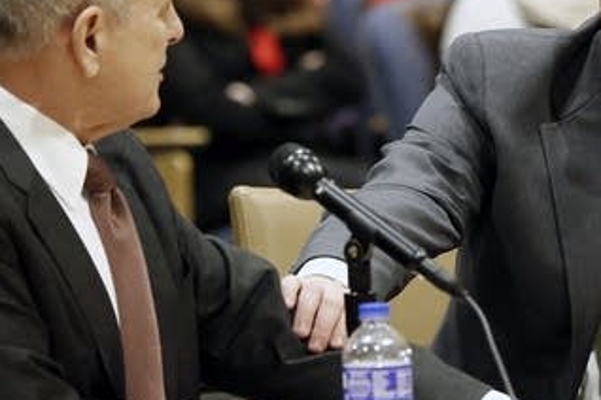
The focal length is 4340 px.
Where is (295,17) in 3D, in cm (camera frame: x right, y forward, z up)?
(-1, 1166, 49)

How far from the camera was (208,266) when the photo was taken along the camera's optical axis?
5.97 m

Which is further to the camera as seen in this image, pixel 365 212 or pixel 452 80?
pixel 452 80

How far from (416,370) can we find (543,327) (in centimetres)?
61

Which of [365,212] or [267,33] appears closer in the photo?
[365,212]

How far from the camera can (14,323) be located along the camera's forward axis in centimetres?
506

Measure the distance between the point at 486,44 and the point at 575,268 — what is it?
452mm

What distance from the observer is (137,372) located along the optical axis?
5496 mm

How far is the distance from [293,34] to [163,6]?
6159mm

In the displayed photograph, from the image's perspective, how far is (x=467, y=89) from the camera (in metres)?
6.57

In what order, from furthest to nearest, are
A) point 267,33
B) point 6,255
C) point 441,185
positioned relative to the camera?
point 267,33 > point 441,185 > point 6,255

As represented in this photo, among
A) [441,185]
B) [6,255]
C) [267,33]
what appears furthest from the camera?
[267,33]

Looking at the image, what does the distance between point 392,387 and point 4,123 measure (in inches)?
22.7

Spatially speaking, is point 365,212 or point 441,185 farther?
point 441,185

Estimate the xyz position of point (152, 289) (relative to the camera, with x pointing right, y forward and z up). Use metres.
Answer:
(-0.19, 5.64, -0.12)

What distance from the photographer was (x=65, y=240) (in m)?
5.30

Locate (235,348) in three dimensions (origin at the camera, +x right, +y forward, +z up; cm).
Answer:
(-9, 593, -20)

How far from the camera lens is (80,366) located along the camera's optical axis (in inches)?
209

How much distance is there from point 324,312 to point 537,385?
24.8 inches

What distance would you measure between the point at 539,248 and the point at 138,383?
1067mm

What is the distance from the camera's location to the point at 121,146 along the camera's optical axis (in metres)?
5.89

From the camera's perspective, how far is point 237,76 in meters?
11.4

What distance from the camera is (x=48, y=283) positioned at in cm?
524
